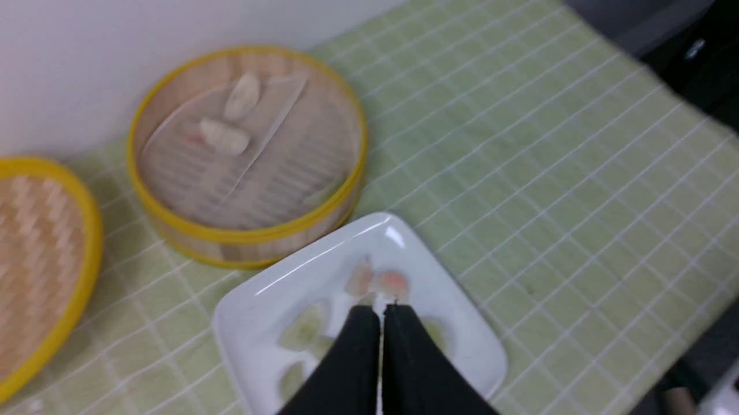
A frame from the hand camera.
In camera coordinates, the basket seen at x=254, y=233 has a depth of 51.5cm.
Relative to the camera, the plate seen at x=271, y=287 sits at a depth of 54.9cm.
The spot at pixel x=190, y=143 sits 61.5cm from the camera.
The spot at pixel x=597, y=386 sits 54.0cm from the camera.
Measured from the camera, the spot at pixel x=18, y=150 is 58.0cm away.
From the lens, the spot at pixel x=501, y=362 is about 52.0cm away.
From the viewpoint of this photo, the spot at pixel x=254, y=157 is 61.2cm away.
